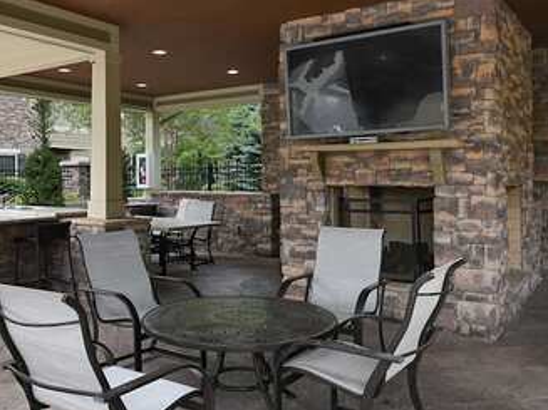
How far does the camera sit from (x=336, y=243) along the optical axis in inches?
149

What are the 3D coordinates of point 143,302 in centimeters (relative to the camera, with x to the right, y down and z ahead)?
(-89, 65, 365)

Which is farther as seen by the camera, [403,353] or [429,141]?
[429,141]

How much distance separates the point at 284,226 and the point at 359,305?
7.93 feet

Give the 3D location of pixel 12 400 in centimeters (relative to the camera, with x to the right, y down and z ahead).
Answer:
(-152, 113, 309)

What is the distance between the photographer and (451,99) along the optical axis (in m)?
4.64

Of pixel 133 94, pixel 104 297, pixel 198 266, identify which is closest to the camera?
pixel 104 297

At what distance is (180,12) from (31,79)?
4.03m

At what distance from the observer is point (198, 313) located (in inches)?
118

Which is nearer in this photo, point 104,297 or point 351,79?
point 104,297

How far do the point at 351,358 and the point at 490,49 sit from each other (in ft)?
9.78

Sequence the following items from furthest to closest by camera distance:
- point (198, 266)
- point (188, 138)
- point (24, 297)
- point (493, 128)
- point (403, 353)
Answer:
1. point (188, 138)
2. point (198, 266)
3. point (493, 128)
4. point (403, 353)
5. point (24, 297)

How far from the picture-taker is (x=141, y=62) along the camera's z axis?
7.19 meters

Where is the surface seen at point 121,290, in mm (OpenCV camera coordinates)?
(-1012, 561, 3555)

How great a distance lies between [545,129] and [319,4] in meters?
3.43

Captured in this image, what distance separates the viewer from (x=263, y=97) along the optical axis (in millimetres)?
8938

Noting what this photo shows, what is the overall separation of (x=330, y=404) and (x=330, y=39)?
3.15m

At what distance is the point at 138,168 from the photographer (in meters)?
10.9

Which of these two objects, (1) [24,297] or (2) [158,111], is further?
(2) [158,111]

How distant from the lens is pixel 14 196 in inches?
363

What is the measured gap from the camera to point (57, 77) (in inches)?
315

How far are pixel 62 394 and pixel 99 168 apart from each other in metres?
3.54

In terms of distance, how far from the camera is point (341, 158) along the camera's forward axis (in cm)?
527
